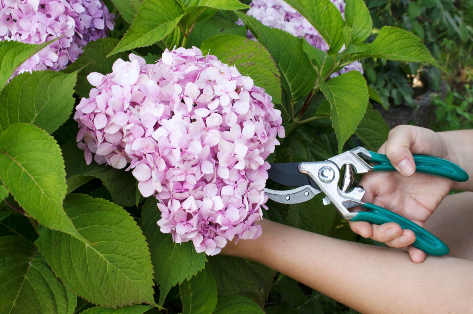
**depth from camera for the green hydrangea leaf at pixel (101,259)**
Roughly 20.6in.

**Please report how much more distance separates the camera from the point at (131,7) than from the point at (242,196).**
Roughly 3.3in.

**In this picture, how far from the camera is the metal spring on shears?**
Roughly 24.6in.

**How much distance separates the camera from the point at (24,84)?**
Roughly 20.8in.

